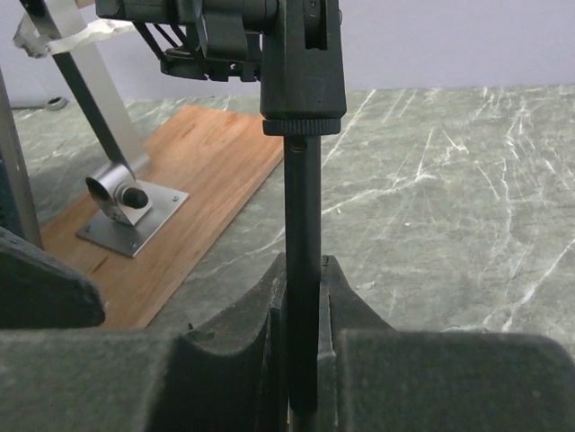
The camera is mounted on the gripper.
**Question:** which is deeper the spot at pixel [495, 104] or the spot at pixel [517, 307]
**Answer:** The spot at pixel [495, 104]

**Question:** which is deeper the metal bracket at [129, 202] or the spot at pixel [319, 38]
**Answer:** The metal bracket at [129, 202]

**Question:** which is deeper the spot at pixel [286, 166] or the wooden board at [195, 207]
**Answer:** The wooden board at [195, 207]

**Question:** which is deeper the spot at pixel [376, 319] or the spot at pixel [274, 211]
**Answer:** The spot at pixel [274, 211]

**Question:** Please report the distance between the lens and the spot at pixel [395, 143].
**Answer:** 494 millimetres

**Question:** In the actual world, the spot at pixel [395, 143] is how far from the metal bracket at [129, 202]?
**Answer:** 325 millimetres

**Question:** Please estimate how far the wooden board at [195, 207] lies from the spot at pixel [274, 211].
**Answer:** 95 millimetres

